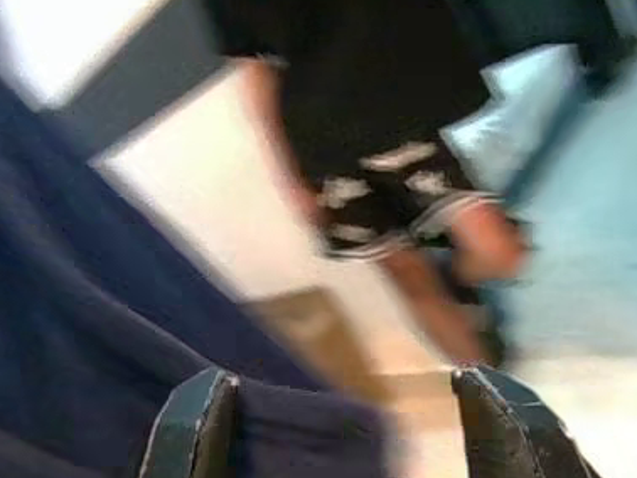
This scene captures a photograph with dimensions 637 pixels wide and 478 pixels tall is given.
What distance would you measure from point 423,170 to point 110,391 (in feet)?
4.013

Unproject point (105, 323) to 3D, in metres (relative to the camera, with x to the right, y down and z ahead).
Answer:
(-0.036, 0.014, 0.113)

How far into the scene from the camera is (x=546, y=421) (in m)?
0.088

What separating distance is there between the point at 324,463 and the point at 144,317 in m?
0.039

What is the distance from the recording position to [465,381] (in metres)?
0.105

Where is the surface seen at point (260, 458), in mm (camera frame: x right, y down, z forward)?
(-9, 34, 102)

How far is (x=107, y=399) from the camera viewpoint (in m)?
0.107

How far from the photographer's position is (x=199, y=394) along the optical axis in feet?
0.304

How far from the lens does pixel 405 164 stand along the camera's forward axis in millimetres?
1317

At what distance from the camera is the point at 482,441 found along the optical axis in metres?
0.094

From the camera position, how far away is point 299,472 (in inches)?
4.08

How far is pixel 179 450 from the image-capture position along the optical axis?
7.9 cm

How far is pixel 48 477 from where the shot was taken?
3.84 inches

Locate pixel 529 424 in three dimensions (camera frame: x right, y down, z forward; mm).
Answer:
(27, 24, 86)
